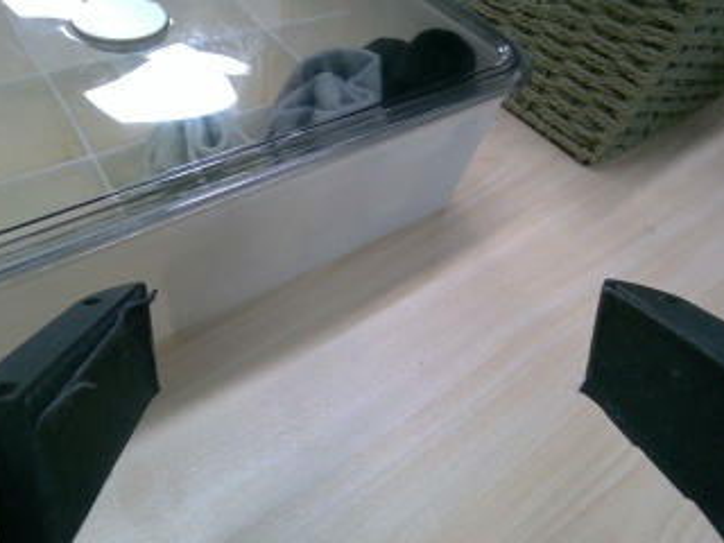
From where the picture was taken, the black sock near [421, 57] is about 22.4 cm away.
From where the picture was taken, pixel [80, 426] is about 6.4 cm away.
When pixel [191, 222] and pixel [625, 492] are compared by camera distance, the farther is pixel [625, 492].
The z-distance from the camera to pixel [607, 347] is 9.1 cm.
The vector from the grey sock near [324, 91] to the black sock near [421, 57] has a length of 5.7 cm.
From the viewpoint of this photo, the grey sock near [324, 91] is 19.4 cm away.
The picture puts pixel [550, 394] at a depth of 21.1 cm.
